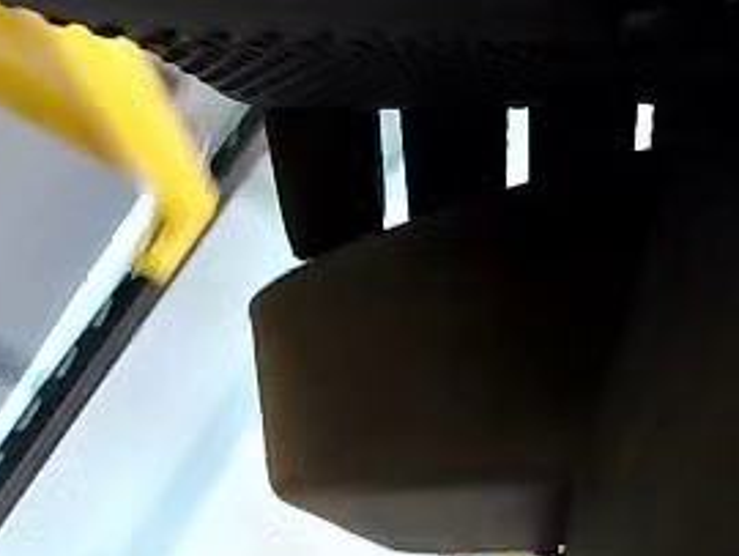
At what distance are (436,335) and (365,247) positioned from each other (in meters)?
0.015

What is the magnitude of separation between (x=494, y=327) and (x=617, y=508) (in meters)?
0.024

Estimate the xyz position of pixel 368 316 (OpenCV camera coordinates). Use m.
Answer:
(0.000, 0.005, 0.099)

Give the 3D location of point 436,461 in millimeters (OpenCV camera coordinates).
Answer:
(8, 20, 92)

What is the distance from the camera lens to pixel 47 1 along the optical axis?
6.7cm

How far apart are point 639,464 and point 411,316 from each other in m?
0.033

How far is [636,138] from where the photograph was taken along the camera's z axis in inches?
3.94

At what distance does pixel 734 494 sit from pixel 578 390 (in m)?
0.023

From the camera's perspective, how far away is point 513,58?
0.244 feet

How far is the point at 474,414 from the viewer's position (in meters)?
0.090

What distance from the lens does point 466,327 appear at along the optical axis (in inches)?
3.60

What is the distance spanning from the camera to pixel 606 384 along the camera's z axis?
0.255 ft

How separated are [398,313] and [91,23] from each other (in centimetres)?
4.3

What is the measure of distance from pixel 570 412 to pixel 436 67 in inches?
1.49

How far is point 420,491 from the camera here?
0.093 meters

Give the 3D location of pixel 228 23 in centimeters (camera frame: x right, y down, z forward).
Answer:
(-1.0, -1.9, 6.4)

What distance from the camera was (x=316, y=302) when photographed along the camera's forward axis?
0.341 ft

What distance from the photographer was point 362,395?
9.8 cm
